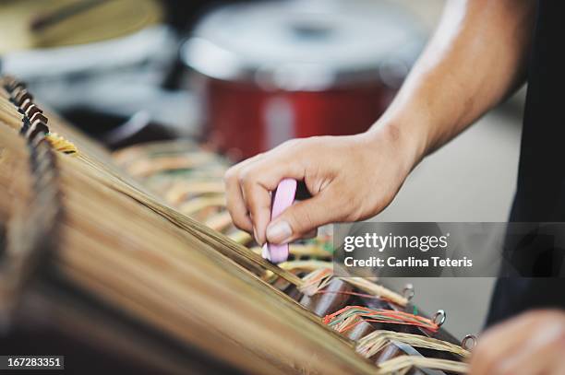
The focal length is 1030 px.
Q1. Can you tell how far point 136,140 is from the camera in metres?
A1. 1.53

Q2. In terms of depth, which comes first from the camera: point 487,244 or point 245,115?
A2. point 487,244

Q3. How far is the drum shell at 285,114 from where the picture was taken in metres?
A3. 1.92

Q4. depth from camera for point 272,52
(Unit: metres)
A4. 2.06

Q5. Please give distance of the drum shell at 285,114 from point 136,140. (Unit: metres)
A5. 0.46

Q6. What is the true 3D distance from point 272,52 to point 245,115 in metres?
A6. 0.18

